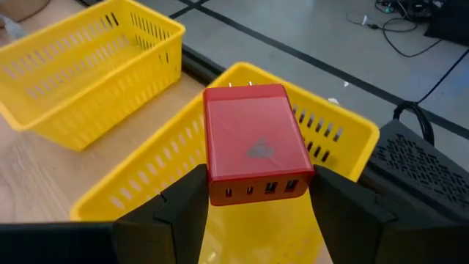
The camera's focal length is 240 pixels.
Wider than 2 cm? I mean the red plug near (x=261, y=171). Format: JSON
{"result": true}

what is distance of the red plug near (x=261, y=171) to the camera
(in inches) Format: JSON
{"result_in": 4}

